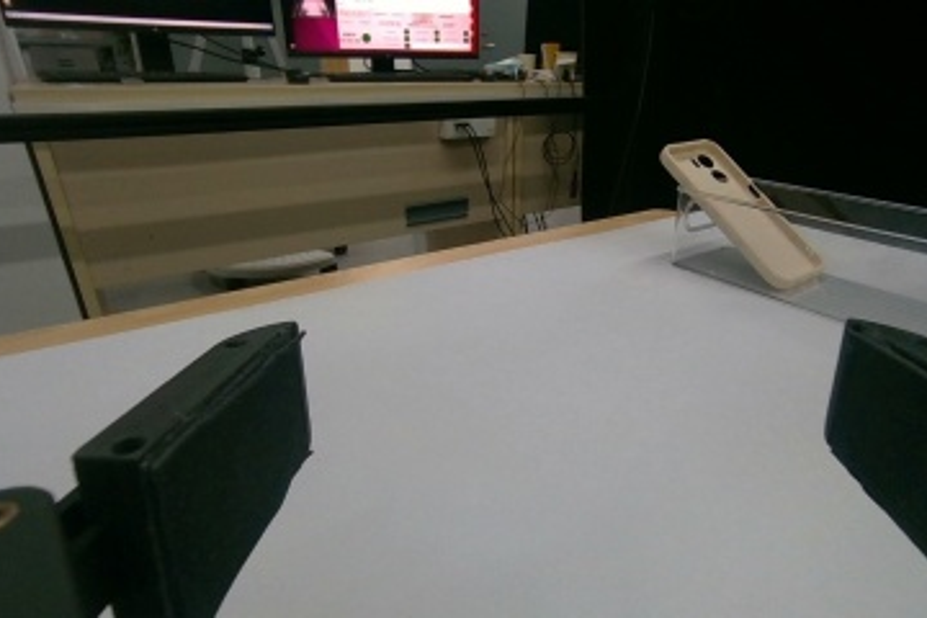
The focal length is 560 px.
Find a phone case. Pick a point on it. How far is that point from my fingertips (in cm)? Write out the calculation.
Where the fingertips would meet: at (553, 346), depth ≈ 11.4 cm
Phone case: at (737, 212), depth ≈ 46.7 cm
Forward = object depth - fingertip depth = 46.7 - 11.4 = 35.3 cm
Right of the fingertips ≈ 18.5 cm
Down from the fingertips ≈ -8.9 cm
Distance = sqrt(forward^2 + right^2 + down^2) = sqrt(35.3^2 + 18.5^2 + (-8.9)^2) = 40.8 cm
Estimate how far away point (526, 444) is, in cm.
27.7
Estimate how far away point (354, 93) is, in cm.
139.7
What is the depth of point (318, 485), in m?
0.248
